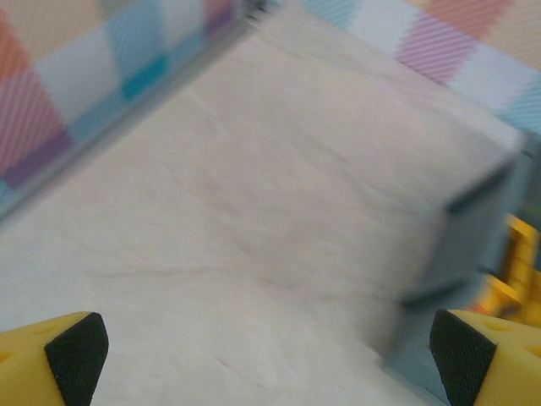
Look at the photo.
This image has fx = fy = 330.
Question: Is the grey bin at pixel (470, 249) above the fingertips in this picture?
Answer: Yes.

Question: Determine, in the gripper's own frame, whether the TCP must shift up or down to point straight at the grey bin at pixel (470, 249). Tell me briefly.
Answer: Shift down.

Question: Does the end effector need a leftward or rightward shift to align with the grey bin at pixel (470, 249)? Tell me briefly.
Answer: Right!

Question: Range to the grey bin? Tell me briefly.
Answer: About 28.3cm from the camera.

